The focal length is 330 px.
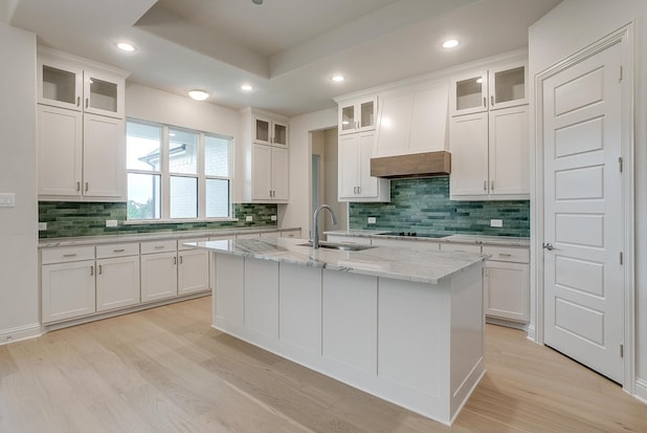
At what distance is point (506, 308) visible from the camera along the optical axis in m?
3.23

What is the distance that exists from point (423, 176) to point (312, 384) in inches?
114

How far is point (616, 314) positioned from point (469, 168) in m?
1.90

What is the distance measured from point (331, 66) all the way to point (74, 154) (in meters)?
2.89

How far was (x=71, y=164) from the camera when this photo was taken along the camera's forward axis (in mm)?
3506

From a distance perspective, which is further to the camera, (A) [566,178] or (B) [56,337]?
(B) [56,337]

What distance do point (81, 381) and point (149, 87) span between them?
3.53 meters

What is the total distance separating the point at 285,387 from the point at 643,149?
8.88 ft

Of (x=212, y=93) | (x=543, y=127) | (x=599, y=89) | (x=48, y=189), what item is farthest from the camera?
(x=212, y=93)

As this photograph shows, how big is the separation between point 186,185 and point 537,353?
4605 mm

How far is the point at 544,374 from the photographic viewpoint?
7.63ft

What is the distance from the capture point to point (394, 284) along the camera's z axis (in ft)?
6.42

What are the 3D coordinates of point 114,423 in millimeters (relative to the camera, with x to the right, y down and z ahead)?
(-1143, 1130, 1822)

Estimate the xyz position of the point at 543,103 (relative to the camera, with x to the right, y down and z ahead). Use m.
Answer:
(1.87, -0.96, 2.81)

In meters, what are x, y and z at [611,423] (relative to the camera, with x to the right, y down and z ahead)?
(1.57, 1.12, 1.78)

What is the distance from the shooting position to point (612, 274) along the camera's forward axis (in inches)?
87.7

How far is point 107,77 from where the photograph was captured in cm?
375

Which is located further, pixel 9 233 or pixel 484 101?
pixel 484 101

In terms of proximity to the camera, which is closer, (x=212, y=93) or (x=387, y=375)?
(x=387, y=375)

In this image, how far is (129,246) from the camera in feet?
12.3

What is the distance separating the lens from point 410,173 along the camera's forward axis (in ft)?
12.9

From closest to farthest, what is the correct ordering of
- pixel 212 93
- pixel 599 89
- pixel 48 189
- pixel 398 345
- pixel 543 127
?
pixel 398 345
pixel 599 89
pixel 543 127
pixel 48 189
pixel 212 93

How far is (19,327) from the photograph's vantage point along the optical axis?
2.99m
